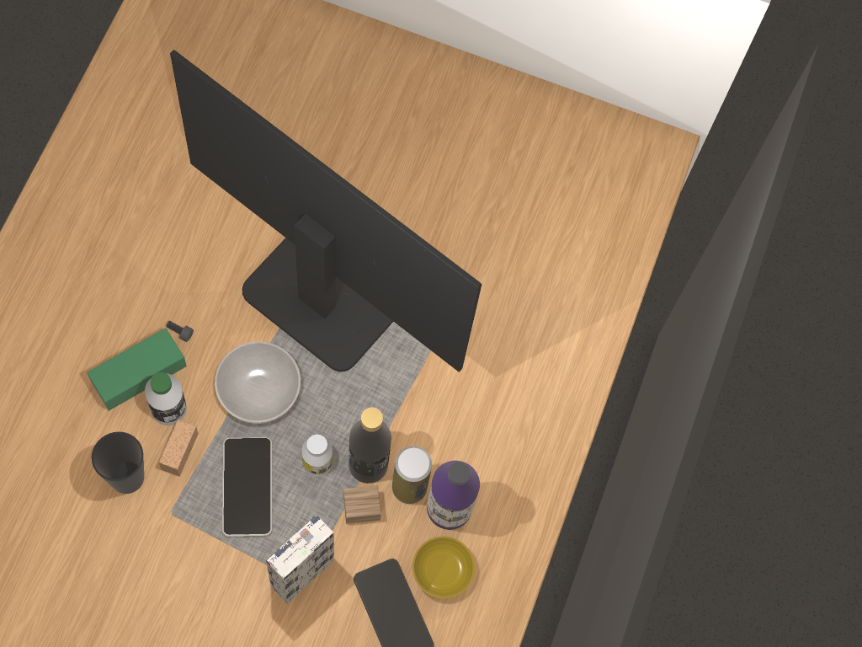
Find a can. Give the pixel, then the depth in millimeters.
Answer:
[412,474], 2220 millimeters

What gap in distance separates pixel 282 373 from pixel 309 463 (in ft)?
0.56

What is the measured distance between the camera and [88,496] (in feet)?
7.61

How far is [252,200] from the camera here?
7.593ft

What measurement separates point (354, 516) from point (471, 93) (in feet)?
2.49

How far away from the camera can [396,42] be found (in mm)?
2628

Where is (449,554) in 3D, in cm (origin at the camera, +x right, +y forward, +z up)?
(2.8, 231.4, -34.3)

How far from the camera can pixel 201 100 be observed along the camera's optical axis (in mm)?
2135

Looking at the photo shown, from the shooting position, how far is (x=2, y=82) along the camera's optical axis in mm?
3553

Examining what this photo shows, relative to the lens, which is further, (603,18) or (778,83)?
(778,83)

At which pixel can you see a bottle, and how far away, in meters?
[165, 398], 2.274 meters

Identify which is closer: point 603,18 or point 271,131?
point 271,131

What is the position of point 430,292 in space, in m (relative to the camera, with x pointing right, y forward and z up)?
(-0.001, 2.109, 0.042)

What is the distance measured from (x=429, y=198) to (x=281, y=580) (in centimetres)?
70.5

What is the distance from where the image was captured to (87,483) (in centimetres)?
232.5

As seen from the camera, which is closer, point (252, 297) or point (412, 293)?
point (412, 293)

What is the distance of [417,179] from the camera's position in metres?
2.54

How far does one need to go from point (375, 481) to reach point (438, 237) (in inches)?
16.42

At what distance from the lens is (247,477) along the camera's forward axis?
233.3cm
